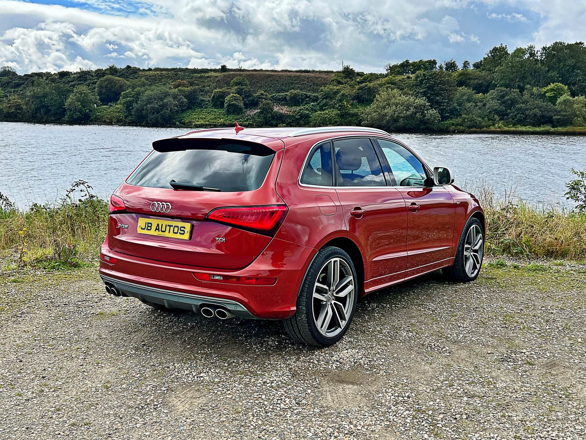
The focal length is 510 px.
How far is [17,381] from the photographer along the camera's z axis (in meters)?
3.53

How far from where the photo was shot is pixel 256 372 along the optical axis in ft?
12.0

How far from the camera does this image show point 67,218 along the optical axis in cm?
1034

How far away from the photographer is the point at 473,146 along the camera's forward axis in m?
41.8

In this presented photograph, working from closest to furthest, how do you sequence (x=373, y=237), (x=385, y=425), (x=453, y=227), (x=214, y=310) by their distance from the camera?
(x=385, y=425)
(x=214, y=310)
(x=373, y=237)
(x=453, y=227)

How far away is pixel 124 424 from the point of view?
2924 mm

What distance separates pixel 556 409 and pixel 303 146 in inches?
96.7

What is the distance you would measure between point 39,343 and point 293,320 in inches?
85.2

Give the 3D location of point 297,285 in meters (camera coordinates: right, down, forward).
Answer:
(0.03, 0.47, 3.69)

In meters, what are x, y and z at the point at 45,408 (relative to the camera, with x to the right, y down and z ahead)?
(-1.52, 1.16, 3.13)

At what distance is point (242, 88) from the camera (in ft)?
185

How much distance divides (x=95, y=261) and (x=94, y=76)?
2488 inches

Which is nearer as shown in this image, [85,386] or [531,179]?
[85,386]

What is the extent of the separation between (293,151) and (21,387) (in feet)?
8.20

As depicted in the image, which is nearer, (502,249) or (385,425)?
(385,425)

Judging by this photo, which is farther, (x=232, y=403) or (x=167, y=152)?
(x=167, y=152)

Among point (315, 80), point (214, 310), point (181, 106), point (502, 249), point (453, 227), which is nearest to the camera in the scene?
point (214, 310)

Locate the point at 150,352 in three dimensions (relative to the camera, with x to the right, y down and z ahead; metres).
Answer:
(-1.12, 1.04, 4.01)

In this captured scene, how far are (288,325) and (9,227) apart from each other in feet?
26.7

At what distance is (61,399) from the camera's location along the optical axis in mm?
3250

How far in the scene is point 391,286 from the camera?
17.8 feet

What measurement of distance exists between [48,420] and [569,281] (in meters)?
6.16

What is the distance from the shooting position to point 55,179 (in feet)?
80.4
